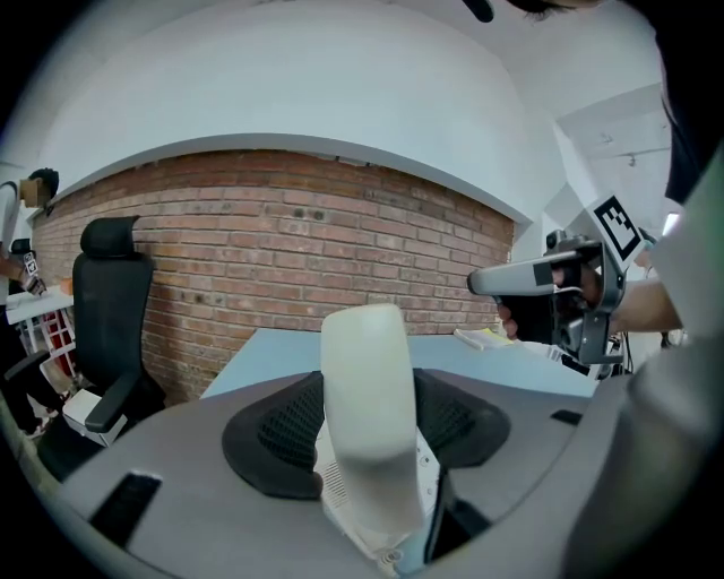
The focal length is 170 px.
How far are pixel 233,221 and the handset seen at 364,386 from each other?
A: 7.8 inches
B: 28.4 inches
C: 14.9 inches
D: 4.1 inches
B
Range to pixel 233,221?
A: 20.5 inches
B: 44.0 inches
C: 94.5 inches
A
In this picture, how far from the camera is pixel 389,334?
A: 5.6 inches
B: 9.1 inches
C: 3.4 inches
C
